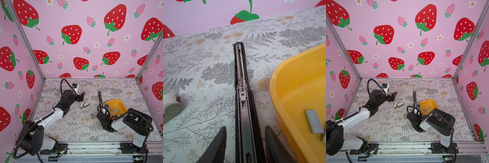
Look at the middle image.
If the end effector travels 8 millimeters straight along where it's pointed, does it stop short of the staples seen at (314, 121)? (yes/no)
Yes.
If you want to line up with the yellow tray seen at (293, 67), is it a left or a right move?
Right.
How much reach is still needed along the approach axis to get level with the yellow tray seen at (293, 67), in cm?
4.9 centimeters.
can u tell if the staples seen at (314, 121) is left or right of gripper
Right.
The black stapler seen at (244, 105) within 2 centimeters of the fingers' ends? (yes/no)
No.
